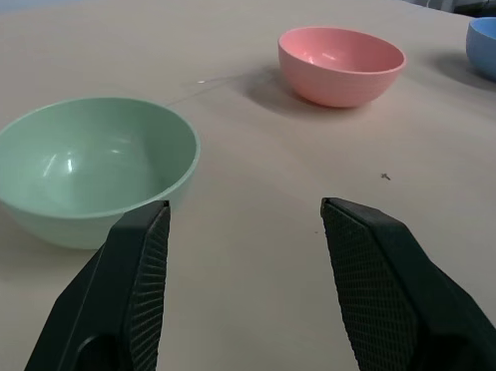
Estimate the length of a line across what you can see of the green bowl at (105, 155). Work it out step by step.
Real size ≈ 13.2 cm
Edges: (8, 211), (178, 114)
Size in the image = √((178 − 8)² + (211 − 114)²) = 196 px
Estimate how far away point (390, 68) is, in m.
0.42
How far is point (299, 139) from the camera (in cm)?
37.3
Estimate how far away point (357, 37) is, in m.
0.46
